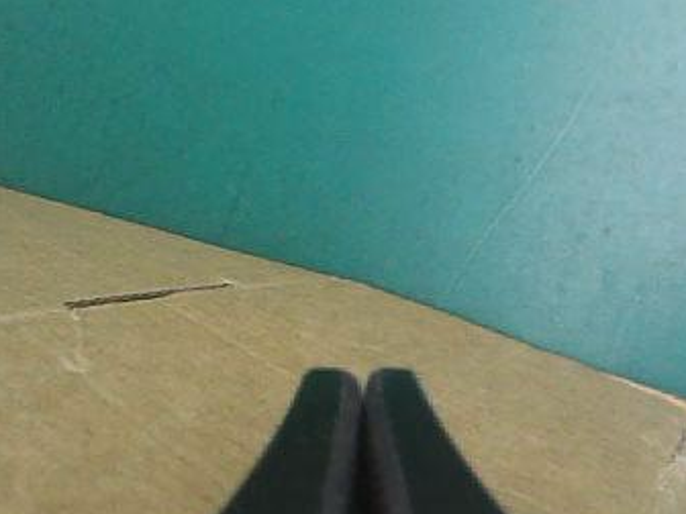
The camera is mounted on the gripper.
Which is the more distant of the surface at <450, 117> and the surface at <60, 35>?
The surface at <60, 35>.
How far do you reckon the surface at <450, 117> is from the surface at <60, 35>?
approx 5.6 inches
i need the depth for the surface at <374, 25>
11.7 inches or so.
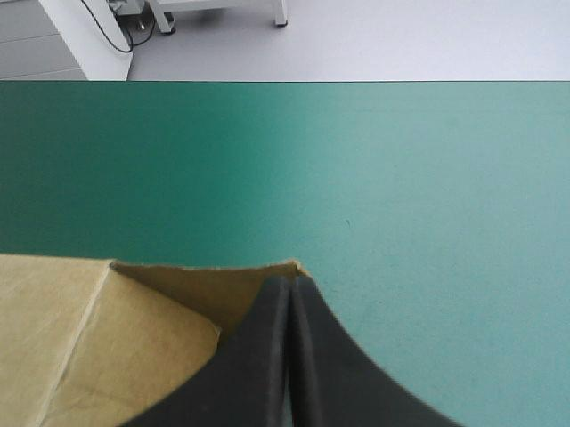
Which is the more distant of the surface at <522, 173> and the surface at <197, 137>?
The surface at <197, 137>.
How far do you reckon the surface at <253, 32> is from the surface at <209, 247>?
approx 67.9 inches
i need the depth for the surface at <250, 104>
22.4 inches or so.
